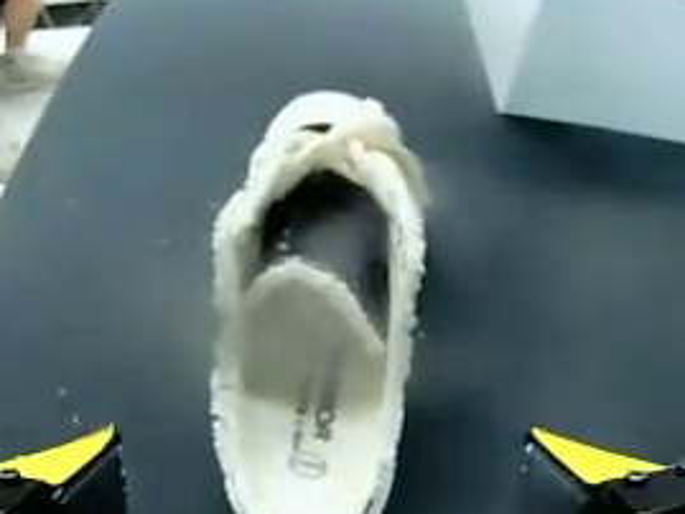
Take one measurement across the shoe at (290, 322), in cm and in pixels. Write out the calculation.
True size ≈ 7.6 cm
Opposite edges: (221, 321), (414, 324)
Size in pixels = √((414 - 221)² + (324 - 321)²) = 193 px
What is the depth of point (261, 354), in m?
0.237
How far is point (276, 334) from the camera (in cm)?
24.0
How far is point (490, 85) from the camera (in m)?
0.421
